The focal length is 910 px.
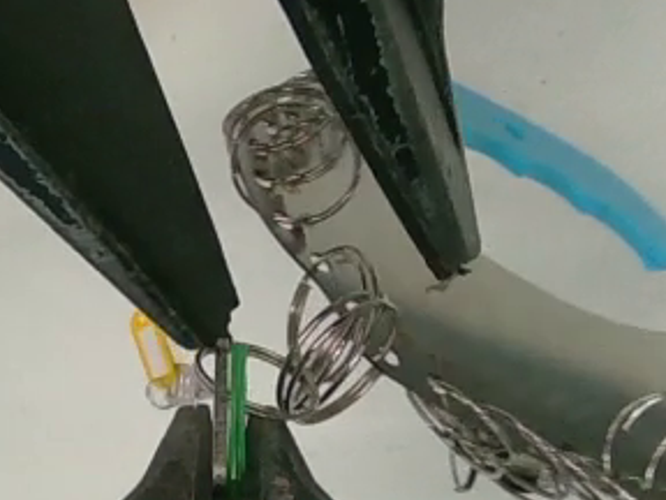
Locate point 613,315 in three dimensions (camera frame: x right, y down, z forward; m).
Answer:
(0.117, 0.028, 0.392)

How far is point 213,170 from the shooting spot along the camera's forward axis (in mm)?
489

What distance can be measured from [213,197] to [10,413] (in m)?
0.227

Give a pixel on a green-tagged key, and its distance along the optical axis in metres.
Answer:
[237,413], 0.125 metres

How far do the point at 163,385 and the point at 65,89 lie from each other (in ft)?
1.406

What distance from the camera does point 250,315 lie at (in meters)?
0.482

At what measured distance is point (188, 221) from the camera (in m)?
0.120

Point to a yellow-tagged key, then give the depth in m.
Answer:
(153, 359), 0.518 m

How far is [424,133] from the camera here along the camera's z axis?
0.327ft

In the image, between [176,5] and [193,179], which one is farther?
[176,5]

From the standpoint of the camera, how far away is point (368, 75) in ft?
0.299

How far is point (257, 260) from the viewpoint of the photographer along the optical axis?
0.479 meters

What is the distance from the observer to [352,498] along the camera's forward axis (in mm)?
458

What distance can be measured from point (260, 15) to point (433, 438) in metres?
0.229

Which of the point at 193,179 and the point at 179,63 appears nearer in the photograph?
the point at 193,179

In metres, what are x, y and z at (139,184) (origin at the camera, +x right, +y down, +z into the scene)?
(-0.024, -0.008, 0.111)

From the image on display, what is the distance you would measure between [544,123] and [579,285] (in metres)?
0.071

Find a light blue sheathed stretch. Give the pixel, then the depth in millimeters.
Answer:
(563, 186), 398 millimeters

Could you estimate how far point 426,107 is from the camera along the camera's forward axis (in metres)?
0.103
